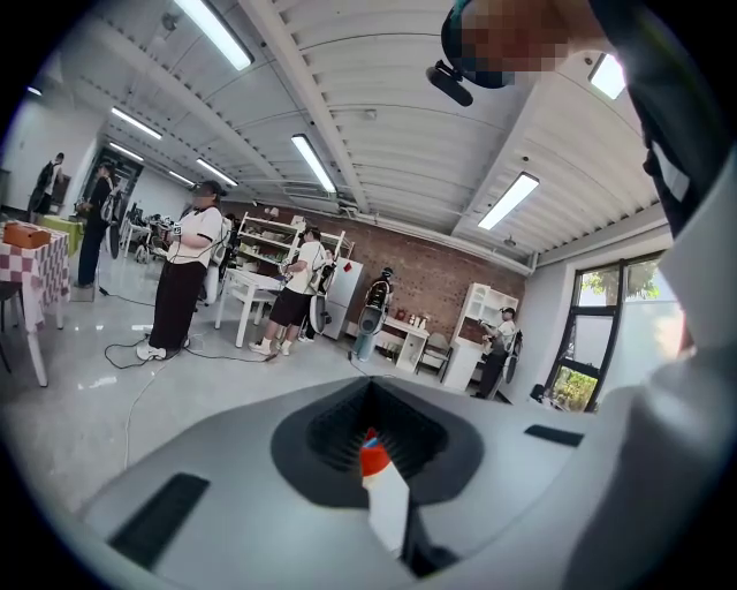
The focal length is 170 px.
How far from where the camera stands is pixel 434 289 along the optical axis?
3257mm

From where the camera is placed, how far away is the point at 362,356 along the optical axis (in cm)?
265.4

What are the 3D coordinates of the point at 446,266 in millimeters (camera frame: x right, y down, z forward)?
(1510, -556, 3240)

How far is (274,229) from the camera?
144.85 inches

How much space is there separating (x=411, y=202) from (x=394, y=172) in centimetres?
73.4

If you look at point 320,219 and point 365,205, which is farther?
point 320,219

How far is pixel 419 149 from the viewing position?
1.584 metres

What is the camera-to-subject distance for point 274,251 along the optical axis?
145.73 inches

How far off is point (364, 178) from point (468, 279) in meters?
2.663

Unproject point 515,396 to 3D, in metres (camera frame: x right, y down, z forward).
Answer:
(2.486, 1.751, 2.184)

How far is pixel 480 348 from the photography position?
8.748ft

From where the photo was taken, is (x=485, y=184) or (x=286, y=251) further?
(x=286, y=251)

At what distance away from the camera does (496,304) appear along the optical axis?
2797 mm

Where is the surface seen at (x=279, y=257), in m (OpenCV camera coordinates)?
(-1.927, -0.793, 3.394)

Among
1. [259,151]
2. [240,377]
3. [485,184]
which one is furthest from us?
[259,151]

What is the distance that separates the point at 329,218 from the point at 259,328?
2.787m

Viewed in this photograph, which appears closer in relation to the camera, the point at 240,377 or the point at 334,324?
the point at 240,377

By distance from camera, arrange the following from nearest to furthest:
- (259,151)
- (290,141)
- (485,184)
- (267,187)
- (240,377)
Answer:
(240,377) → (485,184) → (290,141) → (259,151) → (267,187)

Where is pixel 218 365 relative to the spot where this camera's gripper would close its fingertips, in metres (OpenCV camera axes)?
(-1.341, 0.573, 1.061)

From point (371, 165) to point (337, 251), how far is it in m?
1.509

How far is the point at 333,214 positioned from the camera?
142.38 inches

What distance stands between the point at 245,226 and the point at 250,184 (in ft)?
3.798

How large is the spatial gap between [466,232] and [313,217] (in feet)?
11.078

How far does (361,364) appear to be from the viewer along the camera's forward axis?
2.451 meters

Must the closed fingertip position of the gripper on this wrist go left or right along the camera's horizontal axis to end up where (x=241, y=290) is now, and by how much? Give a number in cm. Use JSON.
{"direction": "left", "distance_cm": 147.2}

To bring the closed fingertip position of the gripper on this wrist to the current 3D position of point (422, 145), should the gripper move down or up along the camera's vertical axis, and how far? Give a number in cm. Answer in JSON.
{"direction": "up", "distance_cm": 170.5}

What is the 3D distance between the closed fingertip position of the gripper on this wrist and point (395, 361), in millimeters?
3199
